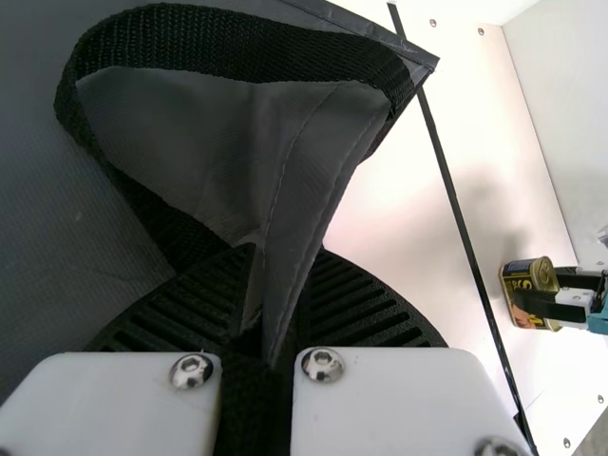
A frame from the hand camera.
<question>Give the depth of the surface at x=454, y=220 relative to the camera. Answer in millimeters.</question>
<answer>497 mm</answer>
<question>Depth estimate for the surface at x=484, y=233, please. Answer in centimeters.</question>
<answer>52.9 cm</answer>
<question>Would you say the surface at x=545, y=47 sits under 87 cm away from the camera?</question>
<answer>yep</answer>
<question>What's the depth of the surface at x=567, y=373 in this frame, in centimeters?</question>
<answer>57.0 cm</answer>
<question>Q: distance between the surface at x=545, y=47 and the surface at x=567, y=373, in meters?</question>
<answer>0.547 m</answer>
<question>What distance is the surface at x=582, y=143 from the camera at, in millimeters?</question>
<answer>626 mm</answer>
